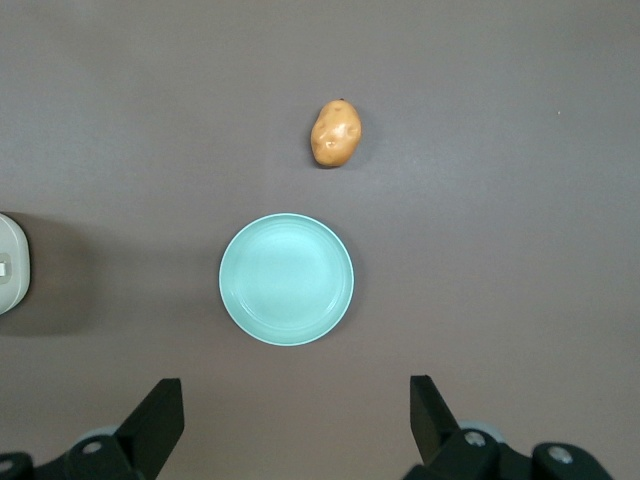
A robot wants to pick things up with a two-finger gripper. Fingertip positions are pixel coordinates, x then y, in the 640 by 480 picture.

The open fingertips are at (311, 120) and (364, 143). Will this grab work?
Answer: Yes

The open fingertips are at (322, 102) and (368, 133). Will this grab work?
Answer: Yes

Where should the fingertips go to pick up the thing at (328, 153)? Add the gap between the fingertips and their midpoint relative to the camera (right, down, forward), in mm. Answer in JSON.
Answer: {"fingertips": [[308, 122], [363, 149]], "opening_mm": 87, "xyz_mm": [17, -149, 549]}

